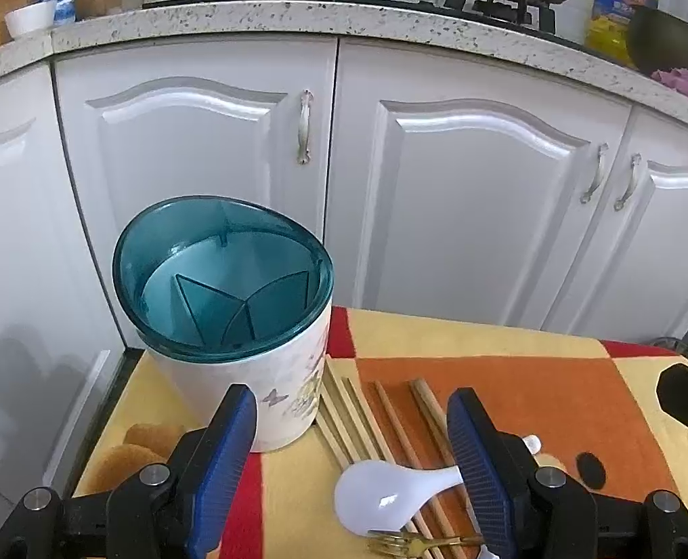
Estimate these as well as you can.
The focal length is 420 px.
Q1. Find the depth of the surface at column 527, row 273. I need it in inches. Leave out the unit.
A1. 27

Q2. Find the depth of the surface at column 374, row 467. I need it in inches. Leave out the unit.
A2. 10

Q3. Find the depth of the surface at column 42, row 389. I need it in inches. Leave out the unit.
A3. 22

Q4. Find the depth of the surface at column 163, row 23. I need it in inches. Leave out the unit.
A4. 17

